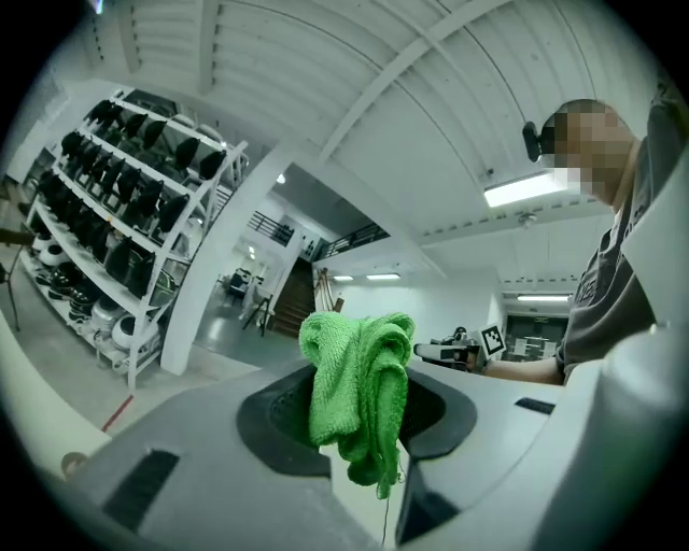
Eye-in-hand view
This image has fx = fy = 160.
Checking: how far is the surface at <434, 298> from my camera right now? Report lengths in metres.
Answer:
3.336 metres
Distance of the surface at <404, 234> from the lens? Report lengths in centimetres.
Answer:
254.4 centimetres
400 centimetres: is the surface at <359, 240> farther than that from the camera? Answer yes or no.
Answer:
yes
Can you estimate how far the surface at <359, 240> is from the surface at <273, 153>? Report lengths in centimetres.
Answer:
420.6 centimetres
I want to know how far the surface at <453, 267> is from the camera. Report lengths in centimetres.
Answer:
318.7 centimetres
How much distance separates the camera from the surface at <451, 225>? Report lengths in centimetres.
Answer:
222.3 centimetres
